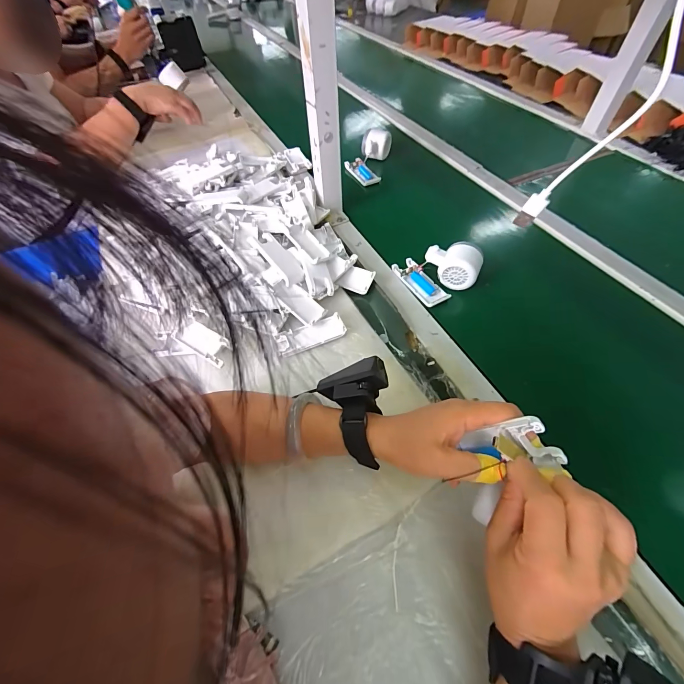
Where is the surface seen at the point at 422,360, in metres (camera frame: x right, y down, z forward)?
(0.108, 0.024, 0.453)

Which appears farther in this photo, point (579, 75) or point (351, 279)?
point (579, 75)

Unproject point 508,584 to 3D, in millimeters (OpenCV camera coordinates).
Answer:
(110, 162, 228)

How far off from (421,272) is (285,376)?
27.7 centimetres

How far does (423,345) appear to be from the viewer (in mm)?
468

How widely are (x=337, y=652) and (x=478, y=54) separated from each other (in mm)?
1567

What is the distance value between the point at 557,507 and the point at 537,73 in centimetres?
119.8

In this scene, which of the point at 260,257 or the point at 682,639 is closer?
the point at 682,639

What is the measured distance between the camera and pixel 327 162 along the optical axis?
56.4cm

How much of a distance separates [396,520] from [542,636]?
0.460 ft

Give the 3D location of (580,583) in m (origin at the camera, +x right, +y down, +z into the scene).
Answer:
(0.138, 0.140, 0.200)

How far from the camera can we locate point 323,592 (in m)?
0.31

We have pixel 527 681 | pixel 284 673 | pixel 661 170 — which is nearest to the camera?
pixel 527 681

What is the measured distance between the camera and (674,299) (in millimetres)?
512

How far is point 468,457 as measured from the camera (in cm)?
26.3

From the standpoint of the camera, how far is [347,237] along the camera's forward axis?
62.0 cm

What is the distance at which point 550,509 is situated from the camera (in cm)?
21.7

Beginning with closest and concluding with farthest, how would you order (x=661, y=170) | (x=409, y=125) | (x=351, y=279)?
(x=351, y=279) < (x=661, y=170) < (x=409, y=125)

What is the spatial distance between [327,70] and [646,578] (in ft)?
2.26

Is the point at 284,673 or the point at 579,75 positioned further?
the point at 579,75

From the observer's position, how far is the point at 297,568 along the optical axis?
31.6cm

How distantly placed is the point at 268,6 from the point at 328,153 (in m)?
2.17

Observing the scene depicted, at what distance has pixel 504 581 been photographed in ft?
0.76
